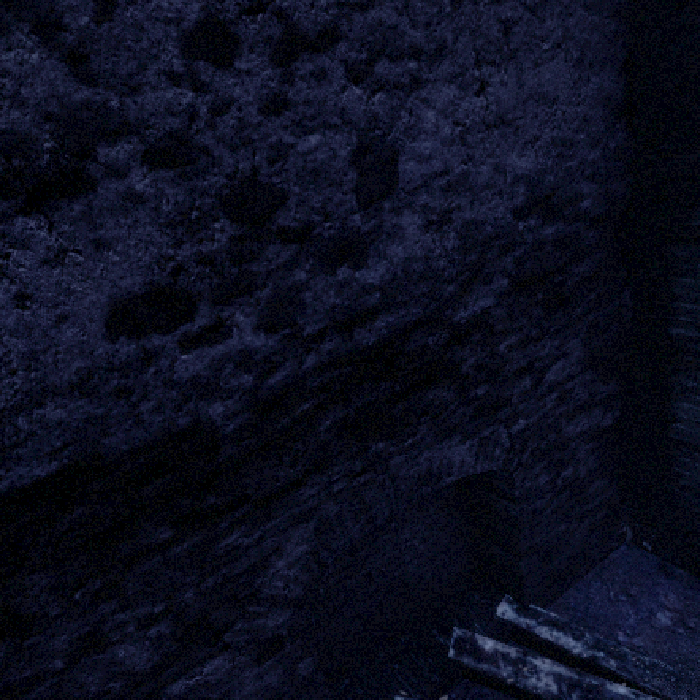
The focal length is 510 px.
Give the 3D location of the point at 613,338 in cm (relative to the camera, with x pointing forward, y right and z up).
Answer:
(321, 154, 6)

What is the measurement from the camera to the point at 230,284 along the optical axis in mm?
1740

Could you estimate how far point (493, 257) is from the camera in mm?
2467

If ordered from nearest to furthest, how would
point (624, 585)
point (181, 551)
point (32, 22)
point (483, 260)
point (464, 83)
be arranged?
point (32, 22), point (181, 551), point (464, 83), point (483, 260), point (624, 585)

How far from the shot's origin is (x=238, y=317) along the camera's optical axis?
1.78 m

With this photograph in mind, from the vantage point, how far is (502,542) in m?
3.30

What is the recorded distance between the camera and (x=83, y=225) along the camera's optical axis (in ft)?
4.71

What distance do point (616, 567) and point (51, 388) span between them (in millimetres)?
3867

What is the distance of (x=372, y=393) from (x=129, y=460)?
3.41ft

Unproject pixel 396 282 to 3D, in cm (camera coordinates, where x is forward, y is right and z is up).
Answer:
(217, 18, 28)

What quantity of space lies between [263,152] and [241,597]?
1.74 m

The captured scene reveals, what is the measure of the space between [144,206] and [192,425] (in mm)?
756

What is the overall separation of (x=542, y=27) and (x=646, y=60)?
29.8 inches

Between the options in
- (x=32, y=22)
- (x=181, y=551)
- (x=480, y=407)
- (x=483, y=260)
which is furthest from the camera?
(x=480, y=407)

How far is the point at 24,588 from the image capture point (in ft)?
5.03

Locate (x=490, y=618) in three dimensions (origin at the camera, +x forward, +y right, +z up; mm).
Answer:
(3365, 896, -1765)

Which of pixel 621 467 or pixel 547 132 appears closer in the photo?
pixel 547 132

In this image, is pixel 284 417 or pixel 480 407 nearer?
pixel 284 417

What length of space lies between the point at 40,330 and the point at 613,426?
11.0 ft

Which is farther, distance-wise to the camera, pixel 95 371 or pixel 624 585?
pixel 624 585

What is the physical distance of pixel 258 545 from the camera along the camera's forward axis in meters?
2.04

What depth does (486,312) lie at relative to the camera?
2528 mm

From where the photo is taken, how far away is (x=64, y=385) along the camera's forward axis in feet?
4.88
